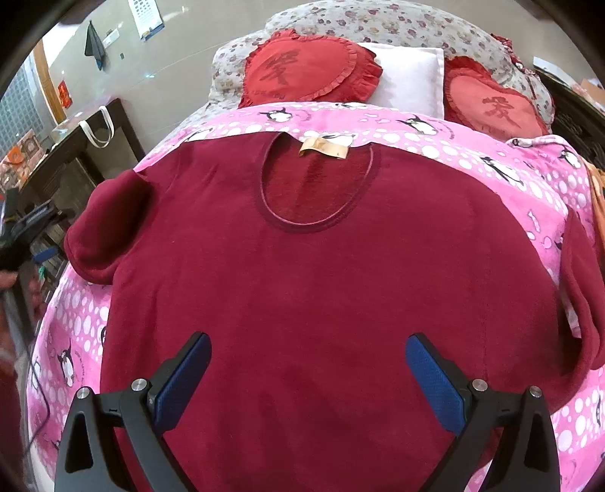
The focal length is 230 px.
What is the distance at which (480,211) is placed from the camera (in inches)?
5.22

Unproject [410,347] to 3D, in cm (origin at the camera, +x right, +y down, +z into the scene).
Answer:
(5.3, 4.0, 10.3)

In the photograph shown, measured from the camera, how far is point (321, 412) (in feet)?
0.405

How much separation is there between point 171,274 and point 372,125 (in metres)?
0.266

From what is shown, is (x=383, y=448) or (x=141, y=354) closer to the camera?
(x=383, y=448)

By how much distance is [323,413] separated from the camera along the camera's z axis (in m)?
0.123

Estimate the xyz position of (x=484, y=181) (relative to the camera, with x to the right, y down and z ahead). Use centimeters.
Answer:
(16.6, -8.0, 15.6)

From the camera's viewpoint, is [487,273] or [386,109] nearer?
[487,273]

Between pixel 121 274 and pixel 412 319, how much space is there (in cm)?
24.2

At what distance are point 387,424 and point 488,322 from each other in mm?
85

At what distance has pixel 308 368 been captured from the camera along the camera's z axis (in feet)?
0.424

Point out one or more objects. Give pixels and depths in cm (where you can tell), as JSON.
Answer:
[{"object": "pink penguin blanket", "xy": [473, 151], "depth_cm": 18.6}, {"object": "white pillow", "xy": [408, 80]}, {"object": "dark red short-sleeved shirt", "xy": [321, 284], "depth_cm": 14.5}]

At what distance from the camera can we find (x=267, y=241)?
167mm

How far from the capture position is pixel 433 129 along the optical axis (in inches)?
8.62

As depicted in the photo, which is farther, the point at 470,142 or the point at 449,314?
the point at 470,142

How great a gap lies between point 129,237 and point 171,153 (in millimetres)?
107

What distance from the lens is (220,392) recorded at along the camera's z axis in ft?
0.453

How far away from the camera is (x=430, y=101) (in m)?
0.443
